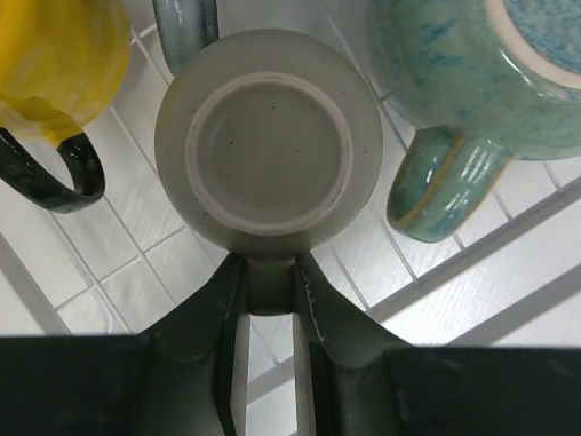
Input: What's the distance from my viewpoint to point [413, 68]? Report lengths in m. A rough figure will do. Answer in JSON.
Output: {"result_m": 0.14}
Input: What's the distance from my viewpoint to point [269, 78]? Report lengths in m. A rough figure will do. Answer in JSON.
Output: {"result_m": 0.10}
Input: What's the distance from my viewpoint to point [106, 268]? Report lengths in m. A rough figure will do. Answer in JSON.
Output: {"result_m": 0.22}
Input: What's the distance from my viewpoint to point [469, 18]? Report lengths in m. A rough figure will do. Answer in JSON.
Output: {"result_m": 0.12}
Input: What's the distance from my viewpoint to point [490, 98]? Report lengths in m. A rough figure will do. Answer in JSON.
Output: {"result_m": 0.13}
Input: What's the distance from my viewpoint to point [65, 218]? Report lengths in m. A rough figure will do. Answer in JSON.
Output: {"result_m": 0.21}
